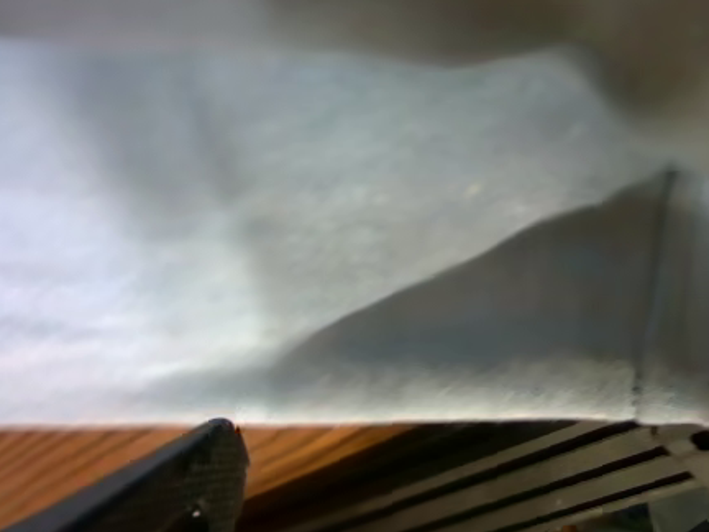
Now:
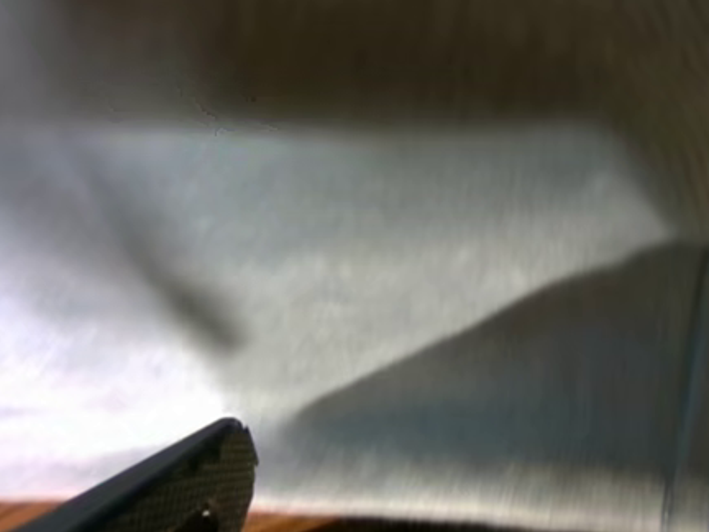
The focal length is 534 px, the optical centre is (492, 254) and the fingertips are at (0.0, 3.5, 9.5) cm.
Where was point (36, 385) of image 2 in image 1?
[111, 307]
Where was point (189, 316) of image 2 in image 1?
[248, 244]
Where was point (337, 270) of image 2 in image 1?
[369, 200]
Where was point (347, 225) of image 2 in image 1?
[382, 159]
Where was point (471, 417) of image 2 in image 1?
[474, 330]
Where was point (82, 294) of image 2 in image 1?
[161, 222]
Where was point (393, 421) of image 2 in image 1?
[407, 337]
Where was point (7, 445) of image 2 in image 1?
[74, 369]
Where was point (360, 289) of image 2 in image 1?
[387, 218]
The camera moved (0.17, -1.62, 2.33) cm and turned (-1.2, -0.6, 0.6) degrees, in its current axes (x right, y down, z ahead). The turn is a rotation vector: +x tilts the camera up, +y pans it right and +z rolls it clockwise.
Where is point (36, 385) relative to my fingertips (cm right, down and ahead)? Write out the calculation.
In image 1: (111, 307)
Lens distortion: small
Corrected for the turn = (111, 307) rotated by (1.2, 0.6, -0.6) degrees = (121, 299)
Disparity in y = 299 - 385 = -86 px
Pixels from centre = 299 - 254 = 45 px
Depth = (focal length · move down - pixels from centre · move ahead) / disparity = (534 · (-1.62) - 45 · 2.33) / (-86) = (-865.08 - 104.85) / (-86) = -969.93 / (-86) = 11.3 cm
Right of the camera ≈ -9.8 cm
Down from the camera ≈ 2.8 cm
Offset = (right, down, depth) - fingertips = (-9.8, 2.8, 11.3) - (0.0, 3.5, 9.5) = (-9.8, -0.7, 1.8) cm
Is that point where the fingertips would close? no
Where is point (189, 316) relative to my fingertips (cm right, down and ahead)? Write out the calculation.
In image 1: (248, 244)
Lens distortion: small
Corrected for the turn = (248, 244) rotated by (1.2, 0.6, -0.6) degrees = (254, 235)
Disparity in y = 235 - 316 = -81 px
Pixels from centre = 235 - 254 = -19 px
Depth = (focal length · move down - pixels from centre · move ahead) / disparity = (534 · (-1.62) - (-19) · 2.33) / (-81) = (-865.08 - (-44.27)) / (-81) = -820.81 / (-81) = 10.1 cm
Right of the camera = (x - centre x) · depth / focal length = (189 - 492) · 10.1 / 534 = -5.7 cm
Down from the camera = (y - centre y) · depth / focal length = (316 - 254) · 10.1 / 534 = 1.2 cm
Offset = (right, down, depth) - fingertips = (-5.7, 1.2, 10.1) - (0.0, 3.5, 9.5) = (-5.7, -2.3, 0.6) cm
Is that point where the fingertips would close? no
